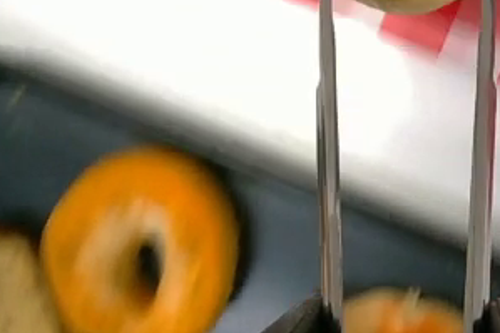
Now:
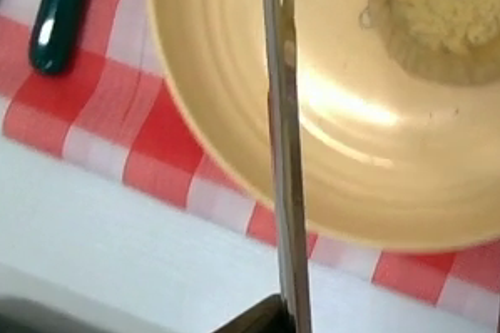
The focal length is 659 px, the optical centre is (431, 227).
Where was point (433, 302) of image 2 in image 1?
[436, 52]
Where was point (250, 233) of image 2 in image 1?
out of view
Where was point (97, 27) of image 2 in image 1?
out of view
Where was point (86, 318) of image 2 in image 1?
[99, 73]
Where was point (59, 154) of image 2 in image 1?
out of view
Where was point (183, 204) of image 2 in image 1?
out of view
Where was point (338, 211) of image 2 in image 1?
out of view
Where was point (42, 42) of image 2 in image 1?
out of view
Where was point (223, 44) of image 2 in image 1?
out of view
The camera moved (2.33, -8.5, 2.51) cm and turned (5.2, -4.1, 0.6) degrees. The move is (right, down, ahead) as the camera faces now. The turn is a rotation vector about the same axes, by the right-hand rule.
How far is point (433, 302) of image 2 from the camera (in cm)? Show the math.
In image 1: (436, 52)
Lens distortion: small
Without the rotation = (436, 52) rotated by (-5.2, 4.1, -0.6) degrees = (481, 114)
Shift in y = 114 - 302 = -188 px
Pixels from centre = 114 - 227 = -113 px
Depth = (focal length * move down - pixels from centre * move ahead) / shift = (659 * (-8.5) - (-113) * 2.51) / (-188) = (-5601.5 - (-283.63)) / (-188) = -5317.87 / (-188) = 28.3 cm
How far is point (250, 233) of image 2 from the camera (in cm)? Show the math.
In image 1: out of view, so can't triangulate
Estimated depth ≈ 27.6 cm
